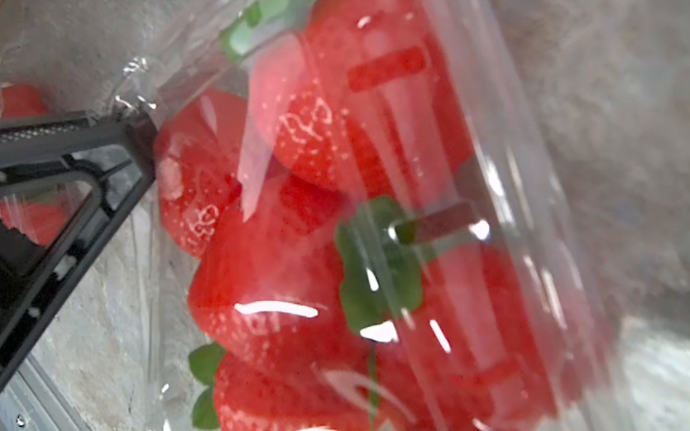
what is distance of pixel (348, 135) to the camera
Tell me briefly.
Estimated at 9.7 cm.
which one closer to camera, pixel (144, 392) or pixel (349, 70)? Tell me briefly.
Should be pixel (349, 70).
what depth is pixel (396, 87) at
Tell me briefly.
9.6 cm from the camera.
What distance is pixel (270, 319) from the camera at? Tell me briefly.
Pixel (270, 319) sits about 10.8 cm away.
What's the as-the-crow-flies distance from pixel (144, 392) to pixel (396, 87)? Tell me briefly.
Straight line: 22.0 cm.
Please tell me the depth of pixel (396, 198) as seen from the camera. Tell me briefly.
9.9 cm.
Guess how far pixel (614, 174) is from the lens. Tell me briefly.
I'd estimate 10.4 cm.
